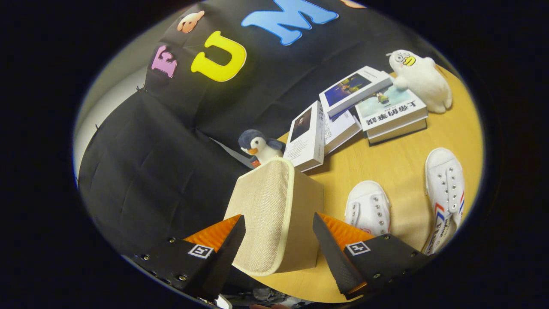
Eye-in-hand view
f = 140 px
Looking at this photo, what's the depth of pixel (321,193)?
A. 238 mm B. 168 mm C. 335 mm
C. 335 mm
How far apart are pixel (246,152) and pixel (224,190) in real space, point to point?
A. 429 mm B. 617 mm C. 888 mm D. 298 mm
B. 617 mm
I want to know how far pixel (291,70) is from the camera.
A. 518 mm B. 760 mm C. 353 mm D. 1117 mm
A. 518 mm
What's farther from the viewpoint: pixel (224,190) or pixel (388,129)?
A. pixel (224,190) B. pixel (388,129)
A. pixel (224,190)
